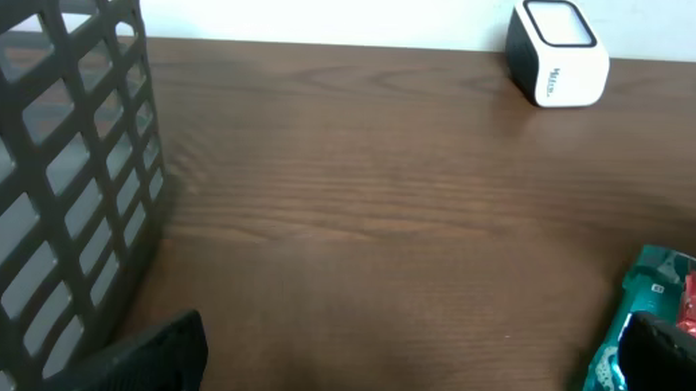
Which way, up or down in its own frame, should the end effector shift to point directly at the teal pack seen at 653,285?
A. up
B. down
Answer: B
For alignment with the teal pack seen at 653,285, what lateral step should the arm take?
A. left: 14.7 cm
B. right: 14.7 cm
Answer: B
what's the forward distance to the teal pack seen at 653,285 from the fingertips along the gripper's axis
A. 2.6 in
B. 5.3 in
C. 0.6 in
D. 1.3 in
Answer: B
